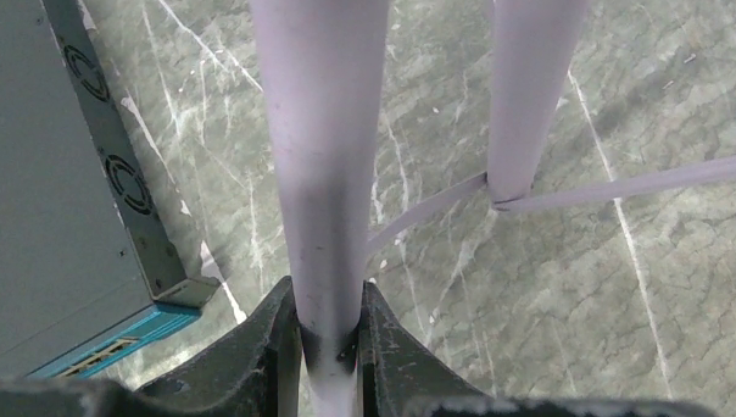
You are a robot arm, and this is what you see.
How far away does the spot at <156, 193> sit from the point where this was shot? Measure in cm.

Somewhere near 30.6 cm.

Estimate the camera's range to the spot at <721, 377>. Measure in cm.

Around 22.9 cm.

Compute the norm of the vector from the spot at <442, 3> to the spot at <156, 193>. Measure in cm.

They're about 19.8 cm apart.

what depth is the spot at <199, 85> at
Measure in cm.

Depth: 31.9 cm.

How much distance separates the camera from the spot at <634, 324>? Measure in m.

It's about 0.240 m away.

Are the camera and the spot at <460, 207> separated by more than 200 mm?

Yes

